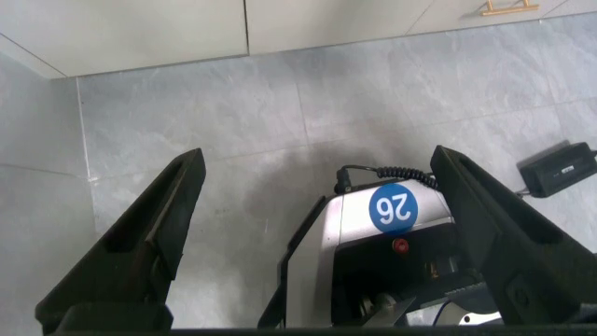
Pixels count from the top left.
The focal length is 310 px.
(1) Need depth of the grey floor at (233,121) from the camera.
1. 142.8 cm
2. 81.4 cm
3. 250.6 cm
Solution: 2
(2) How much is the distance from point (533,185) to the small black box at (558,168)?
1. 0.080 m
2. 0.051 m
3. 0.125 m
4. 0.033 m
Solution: 1
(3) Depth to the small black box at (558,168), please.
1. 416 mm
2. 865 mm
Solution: 2
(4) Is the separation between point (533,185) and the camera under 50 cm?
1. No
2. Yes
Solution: 1
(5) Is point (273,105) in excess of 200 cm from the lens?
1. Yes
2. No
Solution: 2
